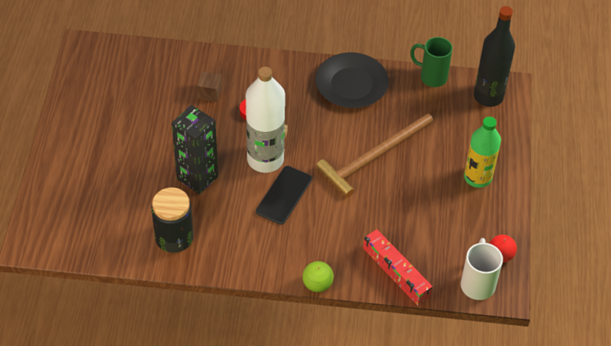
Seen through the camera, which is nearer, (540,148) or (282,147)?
(282,147)

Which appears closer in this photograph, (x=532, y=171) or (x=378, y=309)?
(x=378, y=309)

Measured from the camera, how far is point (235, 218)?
3.047 m

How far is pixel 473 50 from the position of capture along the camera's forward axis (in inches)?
177.33

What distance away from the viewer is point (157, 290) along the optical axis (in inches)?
153.77

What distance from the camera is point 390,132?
3.209 meters

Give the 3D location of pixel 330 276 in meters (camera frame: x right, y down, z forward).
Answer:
(0.054, 0.227, 2.899)

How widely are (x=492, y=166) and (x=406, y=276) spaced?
0.356m

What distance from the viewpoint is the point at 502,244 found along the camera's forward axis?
2951 millimetres

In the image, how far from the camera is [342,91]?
128.99 inches

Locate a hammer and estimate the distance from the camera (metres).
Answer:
(369, 156), 3.132 metres

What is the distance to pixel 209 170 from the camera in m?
3.057

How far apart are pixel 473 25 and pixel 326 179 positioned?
1637 millimetres

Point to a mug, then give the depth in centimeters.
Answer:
(481, 270), 297.0 centimeters

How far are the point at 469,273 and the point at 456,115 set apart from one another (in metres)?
0.517

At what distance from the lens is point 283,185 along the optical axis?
3.095 meters

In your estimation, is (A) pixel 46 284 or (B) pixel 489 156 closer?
(B) pixel 489 156

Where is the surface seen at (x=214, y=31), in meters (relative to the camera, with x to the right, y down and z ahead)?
(-0.312, -0.485, 4.531)

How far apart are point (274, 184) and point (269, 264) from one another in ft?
0.713
